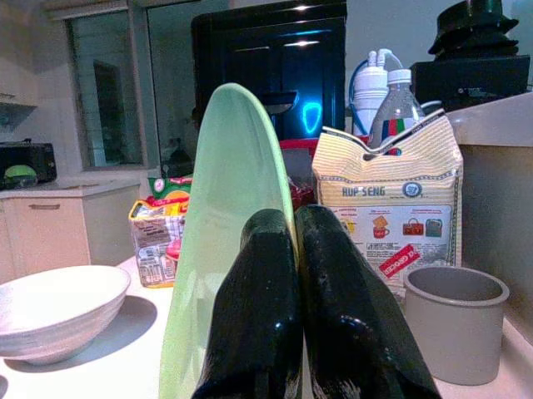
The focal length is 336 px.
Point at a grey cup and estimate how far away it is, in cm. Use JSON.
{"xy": [454, 319], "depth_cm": 28.1}
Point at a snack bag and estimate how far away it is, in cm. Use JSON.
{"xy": [387, 200], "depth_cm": 35.1}
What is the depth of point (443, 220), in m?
0.34
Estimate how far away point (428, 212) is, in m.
0.34
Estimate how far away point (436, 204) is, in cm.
33.8
